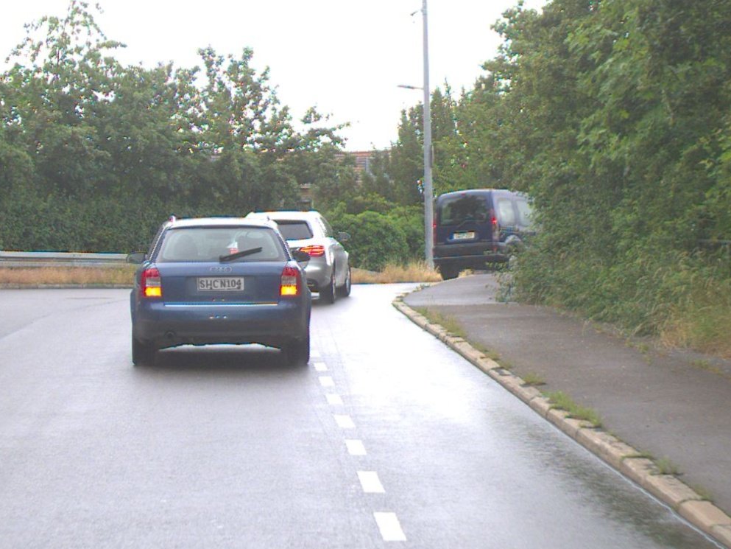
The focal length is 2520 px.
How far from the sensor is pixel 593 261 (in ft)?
121

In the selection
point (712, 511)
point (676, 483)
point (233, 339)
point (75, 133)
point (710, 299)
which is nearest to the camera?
point (712, 511)

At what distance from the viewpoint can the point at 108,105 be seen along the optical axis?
5999 cm

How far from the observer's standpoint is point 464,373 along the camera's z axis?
23613mm

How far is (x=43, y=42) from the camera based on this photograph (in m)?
60.7

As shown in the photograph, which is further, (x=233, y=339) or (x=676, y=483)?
(x=233, y=339)

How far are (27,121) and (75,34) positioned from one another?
193 inches

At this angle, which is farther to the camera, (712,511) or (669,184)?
(669,184)

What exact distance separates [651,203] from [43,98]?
104 ft

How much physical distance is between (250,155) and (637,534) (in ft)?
165

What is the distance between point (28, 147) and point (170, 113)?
16.8ft

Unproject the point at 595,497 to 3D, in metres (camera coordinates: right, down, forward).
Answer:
(1.25, 1.21, 13.81)

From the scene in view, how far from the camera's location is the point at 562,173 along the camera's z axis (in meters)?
38.6

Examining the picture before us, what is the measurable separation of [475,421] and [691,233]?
29.9 ft

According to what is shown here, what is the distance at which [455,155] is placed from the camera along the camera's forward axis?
74.0m

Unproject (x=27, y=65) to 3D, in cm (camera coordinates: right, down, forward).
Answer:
(-815, -500, 6055)

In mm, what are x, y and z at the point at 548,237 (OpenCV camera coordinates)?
(2997, -603, 41545)

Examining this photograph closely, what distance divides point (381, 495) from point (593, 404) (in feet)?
15.8

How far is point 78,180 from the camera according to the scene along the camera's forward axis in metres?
59.3

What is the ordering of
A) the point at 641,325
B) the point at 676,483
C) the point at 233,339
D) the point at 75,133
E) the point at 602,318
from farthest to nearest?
the point at 75,133
the point at 602,318
the point at 641,325
the point at 233,339
the point at 676,483

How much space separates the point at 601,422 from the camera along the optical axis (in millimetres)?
17511

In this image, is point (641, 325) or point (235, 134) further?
point (235, 134)

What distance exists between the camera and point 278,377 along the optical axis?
23223mm
